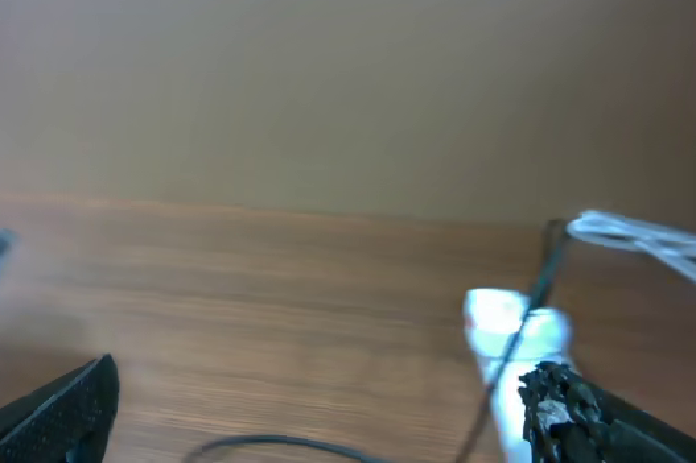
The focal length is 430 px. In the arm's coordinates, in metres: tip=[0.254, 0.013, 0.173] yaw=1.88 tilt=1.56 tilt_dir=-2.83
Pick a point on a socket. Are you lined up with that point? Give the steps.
Socket: pixel (546, 335)
Where the gripper would land if lowered vertically: below the picture
Offset right in the picture ≈ 0.178 m
Offset up in the picture ≈ 0.192 m
Picture right, in the arm's axes = (cos(yaw), sin(yaw)) = (cos(1.88), sin(1.88)) = (-0.304, 0.953)
Picture up, in the arm's axes = (-sin(yaw), cos(yaw)) = (-0.953, -0.304)
Move = offset right × picture right + offset up × picture up = 0.178 × (-0.304, 0.953) + 0.192 × (-0.953, -0.304) = (-0.237, 0.111) m
New position = tip + move = (0.254, 0.013) + (-0.237, 0.111) = (0.017, 0.124) m
Distance to move = √((-0.237)² + 0.111²) = 0.262 m
Lined up (within 0.02 m)? 0.262 ≥ 0.02, so no
